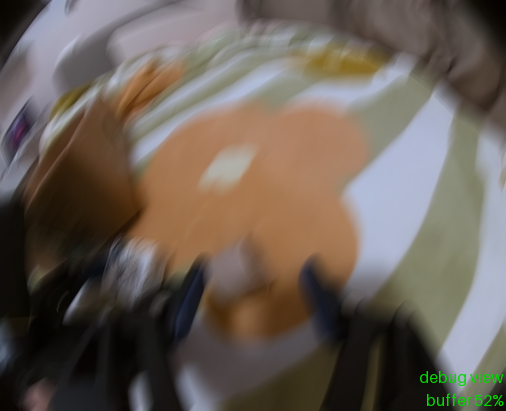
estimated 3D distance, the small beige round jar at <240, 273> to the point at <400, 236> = 11.1 centimetres
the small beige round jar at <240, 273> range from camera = 10.3 centimetres
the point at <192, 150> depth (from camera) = 20.4 centimetres
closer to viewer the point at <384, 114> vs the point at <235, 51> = the point at <384, 114>
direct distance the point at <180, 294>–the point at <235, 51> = 56.5 centimetres
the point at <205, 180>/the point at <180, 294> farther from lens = the point at <205, 180>
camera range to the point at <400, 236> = 10.7 centimetres
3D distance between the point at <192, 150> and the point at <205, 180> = 5.7 centimetres
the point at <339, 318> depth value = 6.7 centimetres
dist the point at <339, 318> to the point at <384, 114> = 25.2 centimetres
